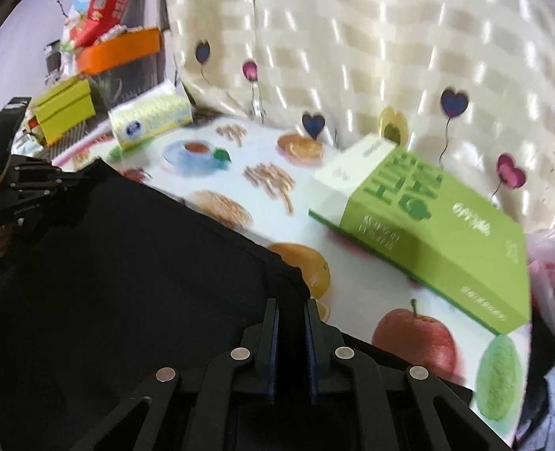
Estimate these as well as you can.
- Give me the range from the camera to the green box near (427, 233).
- Approx. 16.4 centimeters
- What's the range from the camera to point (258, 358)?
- Approx. 7.1 centimeters
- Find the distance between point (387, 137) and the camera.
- Approx. 30.1 centimeters
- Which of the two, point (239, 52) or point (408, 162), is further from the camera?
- Point (239, 52)
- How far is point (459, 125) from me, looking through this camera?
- Approx. 22.6 centimeters
